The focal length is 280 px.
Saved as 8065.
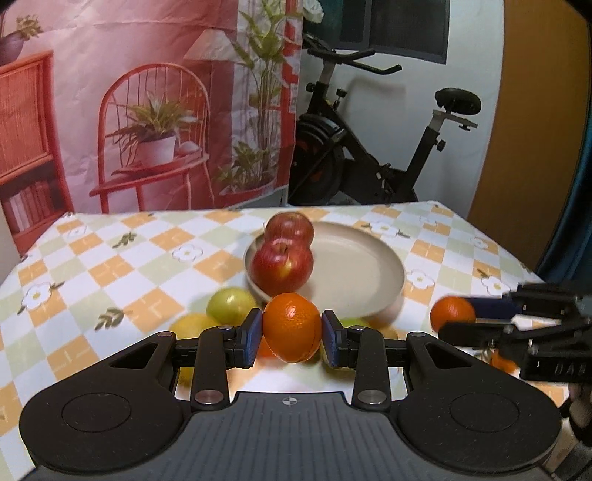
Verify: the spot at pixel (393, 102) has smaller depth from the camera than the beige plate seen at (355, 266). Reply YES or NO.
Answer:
NO
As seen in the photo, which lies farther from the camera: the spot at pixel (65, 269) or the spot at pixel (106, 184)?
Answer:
the spot at pixel (106, 184)
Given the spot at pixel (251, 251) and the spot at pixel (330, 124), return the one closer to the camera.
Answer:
the spot at pixel (251, 251)
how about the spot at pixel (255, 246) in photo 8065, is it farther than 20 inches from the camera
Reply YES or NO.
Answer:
NO
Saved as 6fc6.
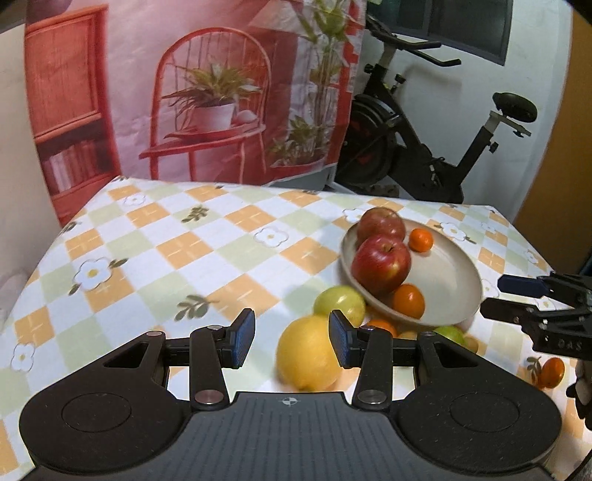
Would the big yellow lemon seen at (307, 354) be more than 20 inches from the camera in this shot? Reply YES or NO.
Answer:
NO
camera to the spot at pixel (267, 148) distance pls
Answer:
38.4 inches
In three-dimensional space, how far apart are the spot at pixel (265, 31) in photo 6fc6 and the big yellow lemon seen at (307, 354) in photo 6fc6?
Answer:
35.6 inches
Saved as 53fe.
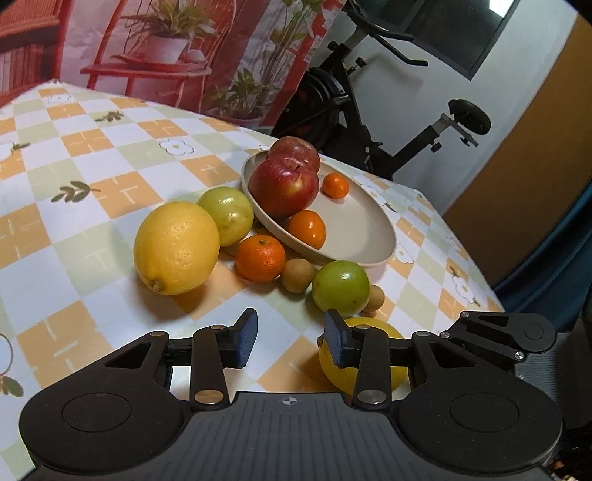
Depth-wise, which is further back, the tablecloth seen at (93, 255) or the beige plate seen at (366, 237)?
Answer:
the beige plate
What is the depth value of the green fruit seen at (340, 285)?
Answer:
7.8 inches
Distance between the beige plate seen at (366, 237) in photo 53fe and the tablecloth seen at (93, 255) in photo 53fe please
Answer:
11.4 inches
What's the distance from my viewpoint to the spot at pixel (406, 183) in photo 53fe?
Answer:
54.7 inches
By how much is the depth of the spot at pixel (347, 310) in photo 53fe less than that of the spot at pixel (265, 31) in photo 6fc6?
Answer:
18.2 inches
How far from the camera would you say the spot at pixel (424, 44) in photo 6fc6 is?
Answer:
28.1 inches
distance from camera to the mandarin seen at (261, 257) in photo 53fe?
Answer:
7.8 inches
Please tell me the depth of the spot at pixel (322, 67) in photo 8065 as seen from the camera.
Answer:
46.4 inches
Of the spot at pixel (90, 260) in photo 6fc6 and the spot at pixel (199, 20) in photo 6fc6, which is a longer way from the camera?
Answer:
the spot at pixel (199, 20) in photo 6fc6
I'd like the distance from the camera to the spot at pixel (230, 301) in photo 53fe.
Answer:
7.5 inches
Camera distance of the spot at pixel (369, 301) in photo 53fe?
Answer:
9.1 inches
